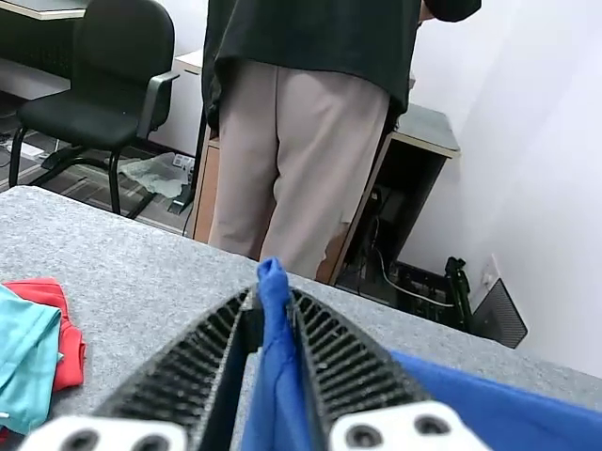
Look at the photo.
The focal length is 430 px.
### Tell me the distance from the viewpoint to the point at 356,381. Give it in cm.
About 8.9cm

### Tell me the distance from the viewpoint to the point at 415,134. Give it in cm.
About 132.3cm

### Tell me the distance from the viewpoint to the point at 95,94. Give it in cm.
About 170.0cm

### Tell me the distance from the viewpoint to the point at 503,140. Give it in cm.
About 135.7cm

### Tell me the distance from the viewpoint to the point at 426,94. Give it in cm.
About 152.2cm

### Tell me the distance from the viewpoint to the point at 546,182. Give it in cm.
About 117.2cm

